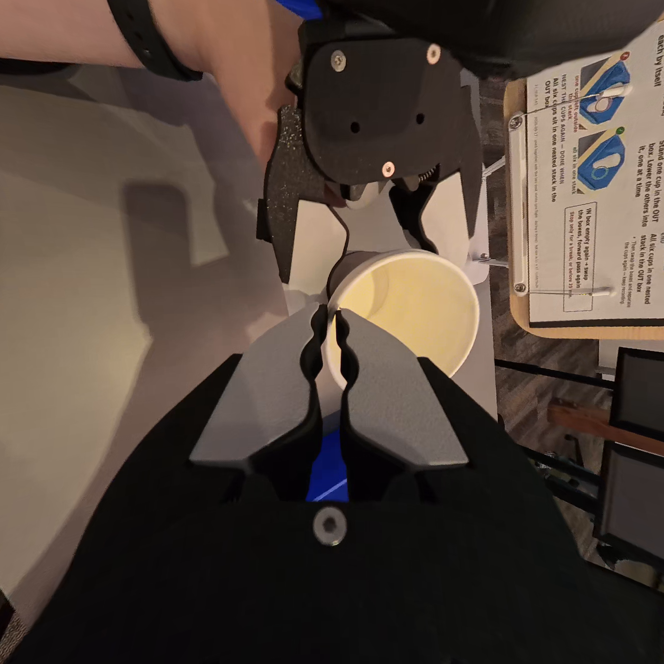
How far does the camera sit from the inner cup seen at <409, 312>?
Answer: 7.4 inches
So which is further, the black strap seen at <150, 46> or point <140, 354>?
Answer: Point <140, 354>
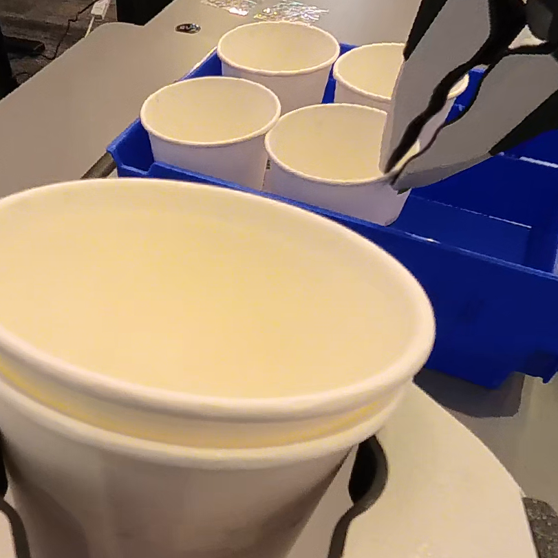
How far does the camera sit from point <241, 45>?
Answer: 18.8 inches
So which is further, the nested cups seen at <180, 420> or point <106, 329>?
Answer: Point <106, 329>
